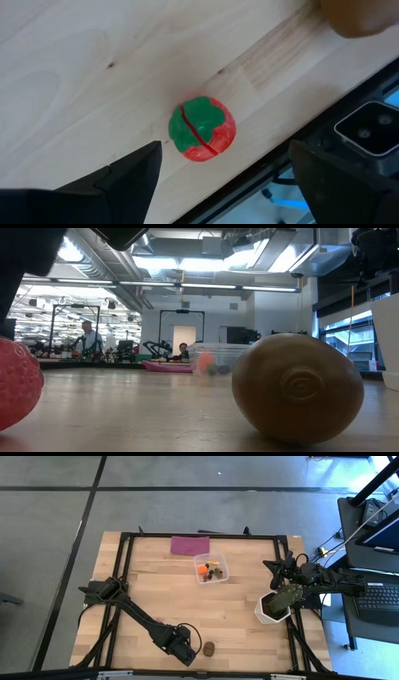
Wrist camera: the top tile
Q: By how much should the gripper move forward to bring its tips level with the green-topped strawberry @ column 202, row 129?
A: 1.0 cm
